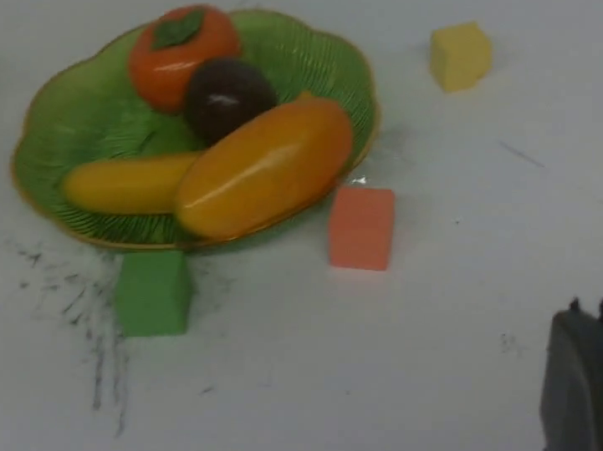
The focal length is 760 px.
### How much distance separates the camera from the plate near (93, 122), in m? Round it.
0.56 metres

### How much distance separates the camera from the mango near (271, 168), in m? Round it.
0.42 metres

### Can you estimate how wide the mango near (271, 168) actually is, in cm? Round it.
6 centimetres

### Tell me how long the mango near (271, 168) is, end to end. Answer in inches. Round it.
5 inches

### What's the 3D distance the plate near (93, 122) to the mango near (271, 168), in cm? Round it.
19 centimetres

